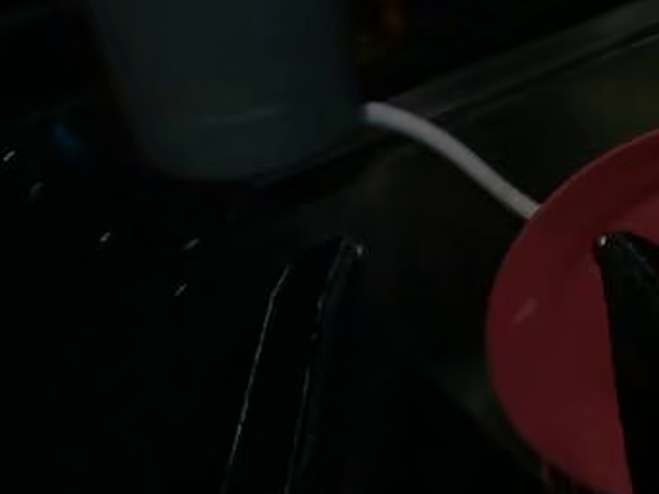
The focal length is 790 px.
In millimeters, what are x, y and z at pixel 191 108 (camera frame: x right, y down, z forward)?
(-57, -58, 330)

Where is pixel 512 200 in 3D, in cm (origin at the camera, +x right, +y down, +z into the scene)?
(9.4, -2.4, 39.9)

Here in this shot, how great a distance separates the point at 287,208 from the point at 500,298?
0.103 m

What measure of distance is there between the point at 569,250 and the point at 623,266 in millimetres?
249

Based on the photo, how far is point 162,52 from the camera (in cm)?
31.5

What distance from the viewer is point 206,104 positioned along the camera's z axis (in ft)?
1.078

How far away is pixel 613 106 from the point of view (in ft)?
1.464

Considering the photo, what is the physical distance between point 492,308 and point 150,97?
0.170 metres

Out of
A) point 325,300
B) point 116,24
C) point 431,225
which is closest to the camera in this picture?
point 325,300

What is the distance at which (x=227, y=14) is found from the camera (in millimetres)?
307

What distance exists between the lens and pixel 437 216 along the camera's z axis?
16.31 inches

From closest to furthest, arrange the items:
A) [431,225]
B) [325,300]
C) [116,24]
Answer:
1. [325,300]
2. [116,24]
3. [431,225]

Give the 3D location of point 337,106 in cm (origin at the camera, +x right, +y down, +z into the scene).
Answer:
(0.3, -6.5, 36.1)

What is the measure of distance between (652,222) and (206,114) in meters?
0.199

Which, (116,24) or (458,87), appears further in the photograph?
(458,87)

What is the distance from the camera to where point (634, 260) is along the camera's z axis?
0.095 m

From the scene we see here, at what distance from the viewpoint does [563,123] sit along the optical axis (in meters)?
0.439

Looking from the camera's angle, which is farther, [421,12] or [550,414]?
[421,12]

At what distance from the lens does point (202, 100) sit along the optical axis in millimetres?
328

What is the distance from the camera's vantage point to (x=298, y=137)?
1.152ft

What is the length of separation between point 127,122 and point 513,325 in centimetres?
19.2

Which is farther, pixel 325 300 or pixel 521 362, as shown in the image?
pixel 521 362

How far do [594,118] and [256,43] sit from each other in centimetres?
22.5
